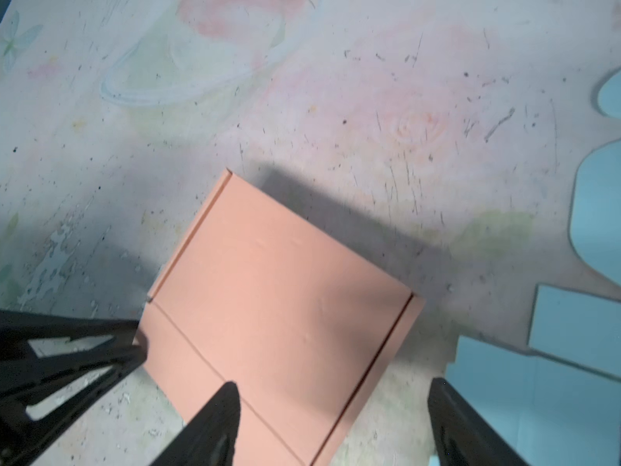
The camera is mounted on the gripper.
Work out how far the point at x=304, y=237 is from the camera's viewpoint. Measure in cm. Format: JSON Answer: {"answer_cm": 15.1}
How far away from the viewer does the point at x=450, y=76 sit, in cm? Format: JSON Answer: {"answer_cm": 19.8}
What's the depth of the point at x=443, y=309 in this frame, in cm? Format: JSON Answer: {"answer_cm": 16.3}
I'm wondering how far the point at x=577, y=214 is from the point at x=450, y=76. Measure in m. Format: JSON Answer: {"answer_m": 0.125}
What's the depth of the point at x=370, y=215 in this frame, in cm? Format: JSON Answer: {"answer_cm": 19.4}
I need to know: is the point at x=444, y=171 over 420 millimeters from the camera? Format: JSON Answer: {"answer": false}
